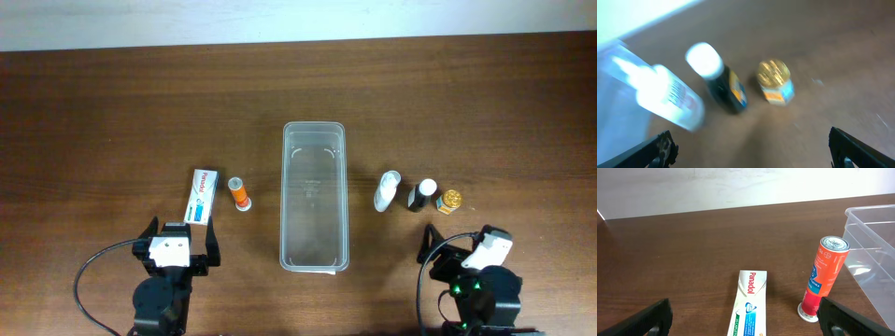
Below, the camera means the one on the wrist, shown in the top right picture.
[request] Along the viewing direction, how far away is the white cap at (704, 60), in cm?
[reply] 15.3 cm, roughly.
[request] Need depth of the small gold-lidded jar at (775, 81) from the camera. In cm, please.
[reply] About 18.4 cm from the camera.
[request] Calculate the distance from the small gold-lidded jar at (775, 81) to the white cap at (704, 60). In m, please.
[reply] Around 0.087 m.
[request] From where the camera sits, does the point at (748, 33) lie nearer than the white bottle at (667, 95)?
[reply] nope
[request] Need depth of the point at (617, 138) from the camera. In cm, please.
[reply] Depth: 28.0 cm.
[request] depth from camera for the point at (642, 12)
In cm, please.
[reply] The camera is 52.2 cm from the point at (642, 12).
